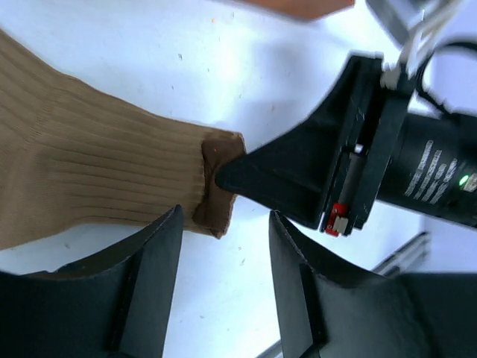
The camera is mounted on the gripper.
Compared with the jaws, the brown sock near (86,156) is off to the left.
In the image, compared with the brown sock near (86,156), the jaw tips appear lower.
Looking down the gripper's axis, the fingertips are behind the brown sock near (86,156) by 0.036 meters.
